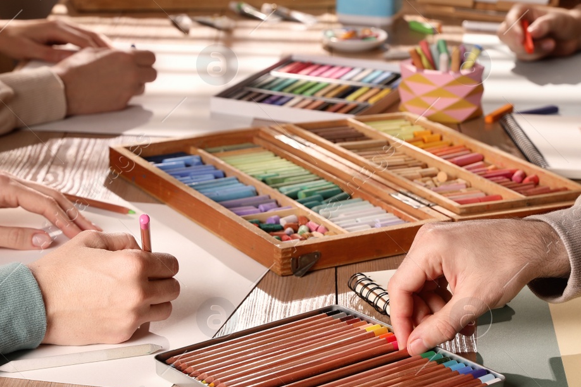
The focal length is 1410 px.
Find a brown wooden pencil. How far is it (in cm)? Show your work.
Pixel: (304, 357)
Opposite edges: (221, 380), (391, 333)
Apparent size = √((391 − 221)² + (380 − 333)²) = 176 px
True size ≈ 12.2 cm
Depth = focal length × true size / apparent size = 1410 × 12.2 / 176 = 97.7 cm
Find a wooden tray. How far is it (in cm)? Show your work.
Pixel: (337, 173)
Opposite edges: (114, 169), (567, 205)
Apparent size = √((567 − 114)² + (205 − 169)²) = 454 px
True size ≈ 40.0 cm
Depth = focal length × true size / apparent size = 1410 × 40.0 / 454 = 124.2 cm
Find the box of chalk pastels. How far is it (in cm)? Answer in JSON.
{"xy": [337, 185], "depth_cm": 129.3}
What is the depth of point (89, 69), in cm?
154.7
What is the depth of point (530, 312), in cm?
107.9
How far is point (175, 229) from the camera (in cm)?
121.6
